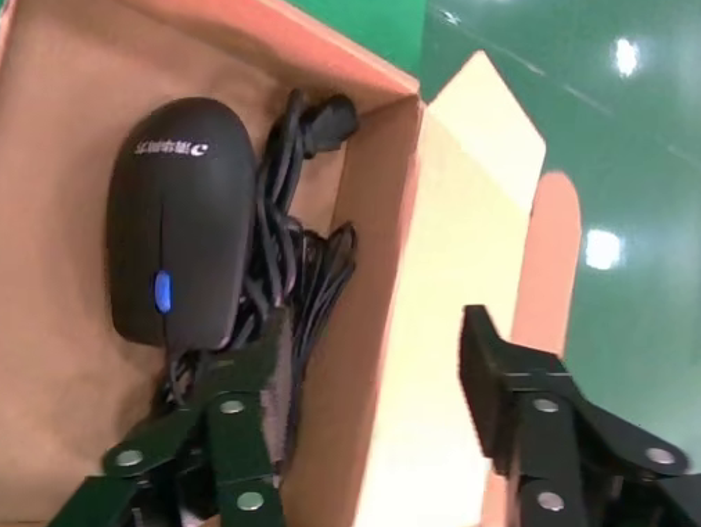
<question>Given the location of the box at (31, 384), what camera-frame translation (left/right, up/down, forward/back) would bring the black mouse at (182, 200) to it?</question>
<answer>Left by 5.0 cm, down by 6.2 cm and back by 0.2 cm</answer>
<question>In this gripper camera view, is the black mouse at (182, 200) too wide to fit between fingers that open to 10 cm?</question>
<answer>No</answer>
